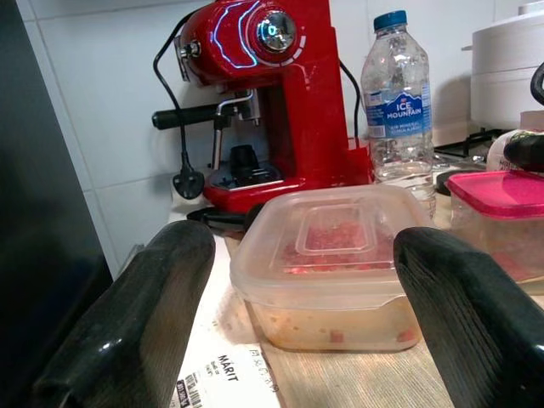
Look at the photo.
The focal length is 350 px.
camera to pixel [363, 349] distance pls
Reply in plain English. I'd say 0.207 metres.
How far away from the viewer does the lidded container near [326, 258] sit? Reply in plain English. It's about 0.222 metres away.
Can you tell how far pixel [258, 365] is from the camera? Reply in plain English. Approximately 0.212 metres.
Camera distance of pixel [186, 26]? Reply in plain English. Its depth is about 0.457 metres.
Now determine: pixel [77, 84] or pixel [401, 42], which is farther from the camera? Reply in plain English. I'd go with pixel [77, 84].
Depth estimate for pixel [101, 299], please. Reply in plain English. About 0.063 metres.
